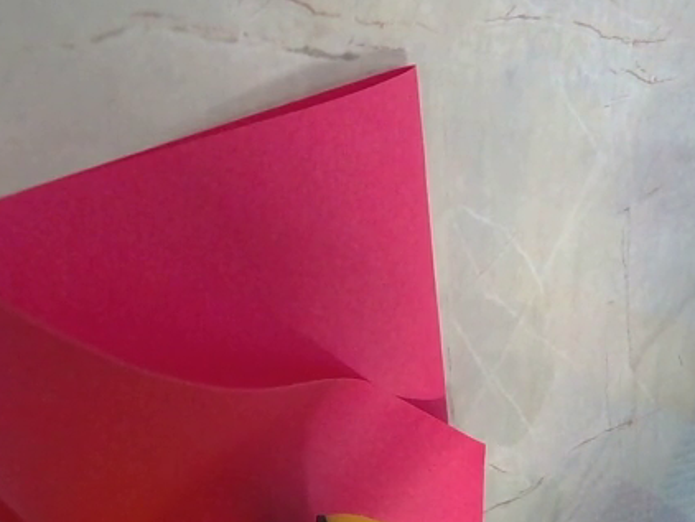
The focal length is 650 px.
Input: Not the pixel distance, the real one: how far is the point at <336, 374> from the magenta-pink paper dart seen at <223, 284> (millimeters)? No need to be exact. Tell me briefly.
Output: The distance is about 24 mm.
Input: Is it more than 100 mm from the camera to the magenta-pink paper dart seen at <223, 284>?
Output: No
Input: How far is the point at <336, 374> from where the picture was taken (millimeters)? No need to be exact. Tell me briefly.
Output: 88 mm from the camera.
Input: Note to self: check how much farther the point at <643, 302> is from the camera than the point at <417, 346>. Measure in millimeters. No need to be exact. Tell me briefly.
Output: 50 mm, approximately.
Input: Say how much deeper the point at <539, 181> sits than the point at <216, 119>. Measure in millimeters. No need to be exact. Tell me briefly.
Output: Estimated 42 mm.
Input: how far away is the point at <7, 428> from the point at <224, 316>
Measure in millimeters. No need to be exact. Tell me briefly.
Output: Just about 26 mm.
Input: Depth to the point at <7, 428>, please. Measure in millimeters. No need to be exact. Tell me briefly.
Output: About 60 mm from the camera.
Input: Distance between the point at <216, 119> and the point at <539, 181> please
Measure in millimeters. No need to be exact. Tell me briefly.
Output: Roughly 62 mm in a straight line.
